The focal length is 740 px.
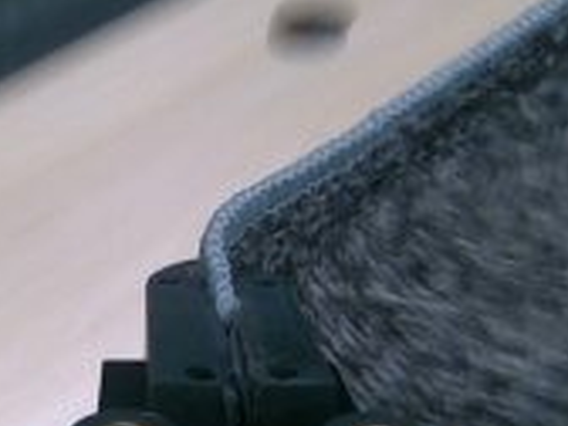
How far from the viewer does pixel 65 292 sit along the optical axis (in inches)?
13.41

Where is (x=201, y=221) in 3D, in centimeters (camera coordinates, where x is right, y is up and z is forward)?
(-4.3, -0.4, 37.4)

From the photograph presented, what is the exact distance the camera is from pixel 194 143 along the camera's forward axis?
0.417 m

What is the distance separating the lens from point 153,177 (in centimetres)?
39.6

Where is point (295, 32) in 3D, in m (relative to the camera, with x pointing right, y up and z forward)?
(0.005, 0.114, 0.490)

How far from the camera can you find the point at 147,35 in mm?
494

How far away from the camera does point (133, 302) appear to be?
0.337 metres

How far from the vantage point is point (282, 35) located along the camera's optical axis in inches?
19.25

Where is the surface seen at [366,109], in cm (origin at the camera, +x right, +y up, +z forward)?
(4.4, 5.7, 43.5)

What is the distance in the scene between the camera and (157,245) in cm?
36.3

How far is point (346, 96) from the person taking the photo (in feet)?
1.453

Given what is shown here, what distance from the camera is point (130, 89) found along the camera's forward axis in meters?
0.453
